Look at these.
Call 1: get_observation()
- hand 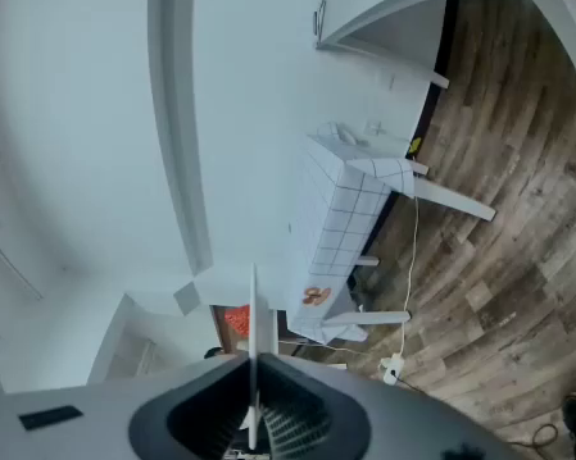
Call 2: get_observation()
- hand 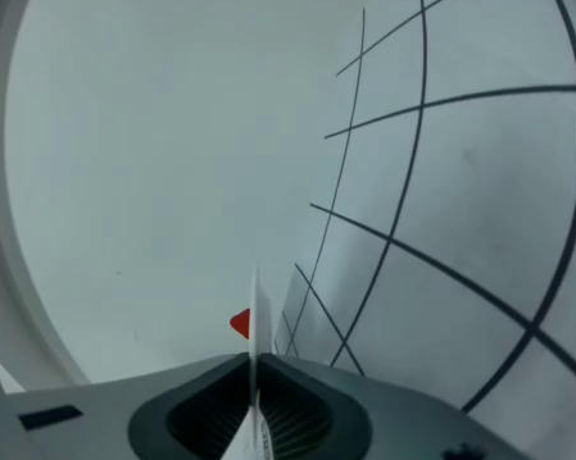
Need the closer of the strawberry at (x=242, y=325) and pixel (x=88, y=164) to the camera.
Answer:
strawberry at (x=242, y=325)
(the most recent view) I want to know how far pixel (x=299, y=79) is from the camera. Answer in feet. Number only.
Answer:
0.8
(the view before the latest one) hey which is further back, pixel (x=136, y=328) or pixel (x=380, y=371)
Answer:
pixel (x=136, y=328)
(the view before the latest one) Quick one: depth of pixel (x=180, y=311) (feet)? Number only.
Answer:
4.8
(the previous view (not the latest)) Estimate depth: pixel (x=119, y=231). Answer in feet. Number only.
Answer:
3.6
